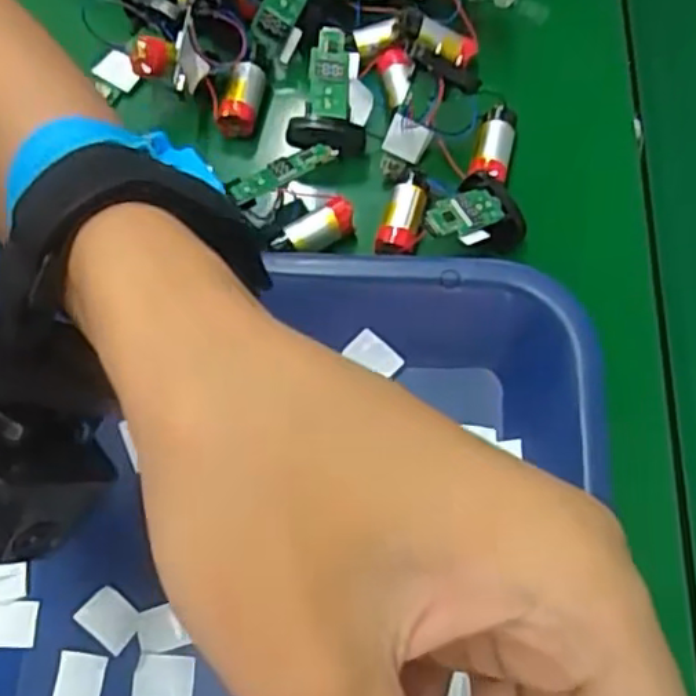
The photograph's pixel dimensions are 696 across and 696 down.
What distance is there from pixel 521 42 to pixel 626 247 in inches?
5.16

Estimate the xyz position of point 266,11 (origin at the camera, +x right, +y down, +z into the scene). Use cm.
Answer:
(-3.4, -14.2, 35.1)

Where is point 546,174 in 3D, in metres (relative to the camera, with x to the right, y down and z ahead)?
(0.110, -0.095, 0.438)

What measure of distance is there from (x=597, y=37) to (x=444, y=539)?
343 millimetres

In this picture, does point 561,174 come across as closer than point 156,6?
No

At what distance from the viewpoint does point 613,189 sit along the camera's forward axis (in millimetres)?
438

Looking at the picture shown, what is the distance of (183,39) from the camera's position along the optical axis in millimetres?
334

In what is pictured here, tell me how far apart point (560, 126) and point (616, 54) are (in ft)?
0.14

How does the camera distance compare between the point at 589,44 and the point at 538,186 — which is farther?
the point at 538,186

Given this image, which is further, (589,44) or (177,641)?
(589,44)

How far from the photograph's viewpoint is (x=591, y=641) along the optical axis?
0.383 feet

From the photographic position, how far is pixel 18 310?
0.581ft

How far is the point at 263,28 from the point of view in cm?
35.6

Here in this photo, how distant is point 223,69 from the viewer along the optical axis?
0.35 m

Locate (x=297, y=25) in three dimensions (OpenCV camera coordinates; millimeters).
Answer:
(-21, -139, 357)

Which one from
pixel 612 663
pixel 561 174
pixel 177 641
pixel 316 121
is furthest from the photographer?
pixel 561 174

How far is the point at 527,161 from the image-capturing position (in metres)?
0.44

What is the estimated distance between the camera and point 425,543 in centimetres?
12.3

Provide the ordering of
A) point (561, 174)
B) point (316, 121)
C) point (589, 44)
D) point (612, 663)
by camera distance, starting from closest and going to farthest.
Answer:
point (612, 663)
point (316, 121)
point (589, 44)
point (561, 174)

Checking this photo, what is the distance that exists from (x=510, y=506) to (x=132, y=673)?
0.19 metres

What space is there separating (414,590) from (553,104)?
345 millimetres

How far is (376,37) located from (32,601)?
0.27 m

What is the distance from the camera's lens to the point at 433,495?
0.12m
